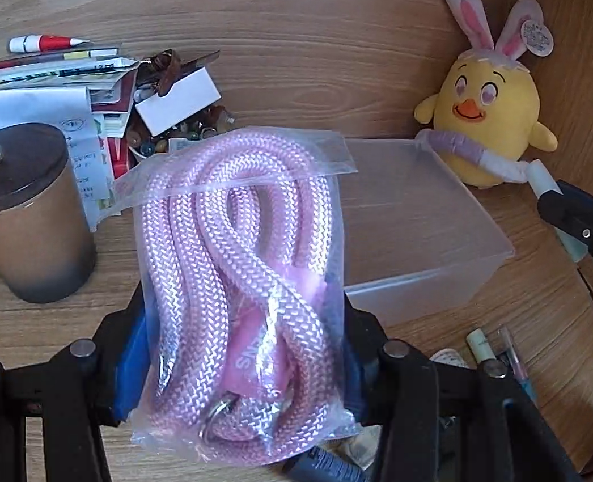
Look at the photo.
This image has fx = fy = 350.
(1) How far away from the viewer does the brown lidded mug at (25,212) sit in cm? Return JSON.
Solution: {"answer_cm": 15.8}
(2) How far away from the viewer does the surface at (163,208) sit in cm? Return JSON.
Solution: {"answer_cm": 10.4}
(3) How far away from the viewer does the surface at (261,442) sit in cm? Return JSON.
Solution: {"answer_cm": 8.9}
